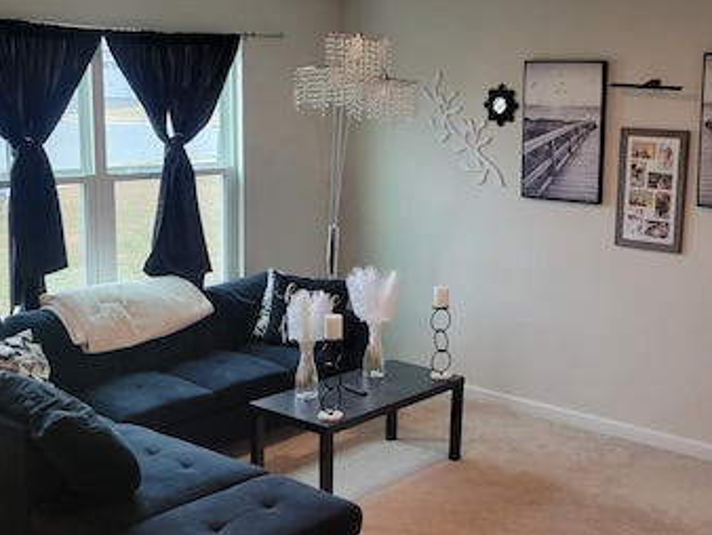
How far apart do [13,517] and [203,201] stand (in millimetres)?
2614

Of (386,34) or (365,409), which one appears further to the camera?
(386,34)

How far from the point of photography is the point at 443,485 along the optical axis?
14.9ft

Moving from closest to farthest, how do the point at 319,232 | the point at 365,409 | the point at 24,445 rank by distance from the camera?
the point at 24,445 < the point at 365,409 < the point at 319,232

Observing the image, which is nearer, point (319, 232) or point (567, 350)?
point (567, 350)

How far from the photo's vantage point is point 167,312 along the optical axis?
5.05 meters

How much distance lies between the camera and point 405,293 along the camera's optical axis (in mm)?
6105

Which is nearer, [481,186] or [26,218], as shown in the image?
[26,218]

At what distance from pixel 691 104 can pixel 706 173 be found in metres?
0.35

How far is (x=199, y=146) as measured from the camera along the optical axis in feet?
18.9

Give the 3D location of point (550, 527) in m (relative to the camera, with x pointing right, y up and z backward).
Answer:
(0.84, -1.12, -4.12)

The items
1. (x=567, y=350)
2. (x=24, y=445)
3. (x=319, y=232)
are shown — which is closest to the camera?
(x=24, y=445)

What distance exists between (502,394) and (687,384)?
1.18m

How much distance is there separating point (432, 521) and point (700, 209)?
79.5 inches

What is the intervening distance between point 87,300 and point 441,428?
6.38 feet

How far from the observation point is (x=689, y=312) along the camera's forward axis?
4.81 m

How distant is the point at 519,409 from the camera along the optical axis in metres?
5.60

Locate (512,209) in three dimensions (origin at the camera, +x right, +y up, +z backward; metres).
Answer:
(0.89, 0.33, -5.48)

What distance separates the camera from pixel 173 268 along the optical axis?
17.9 feet

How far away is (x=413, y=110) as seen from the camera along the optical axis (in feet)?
16.9

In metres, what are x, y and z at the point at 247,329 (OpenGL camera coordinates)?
(-0.58, -0.34, -5.45)

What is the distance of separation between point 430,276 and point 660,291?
1537mm

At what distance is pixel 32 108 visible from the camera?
4770 millimetres
